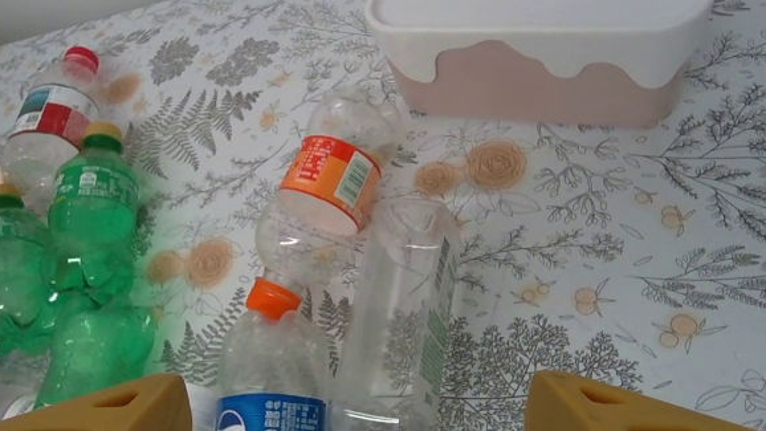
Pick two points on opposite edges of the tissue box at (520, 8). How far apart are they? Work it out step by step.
Actual size: about 18.4 cm
Endpoints: (366, 8), (709, 8)
Size in the image = 709 - 366 = 343 px
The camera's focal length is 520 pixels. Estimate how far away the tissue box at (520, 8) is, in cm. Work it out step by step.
Distance = focal length * actual size / size in the image = 520 * 18.4 / 343 = 27.9 cm
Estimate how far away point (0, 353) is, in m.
0.37
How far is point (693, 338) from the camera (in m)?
0.26
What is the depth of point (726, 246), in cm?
27.8
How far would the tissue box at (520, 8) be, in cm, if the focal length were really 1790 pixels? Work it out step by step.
Distance = focal length * actual size / size in the image = 1790 * 18.4 / 343 = 96.0 cm
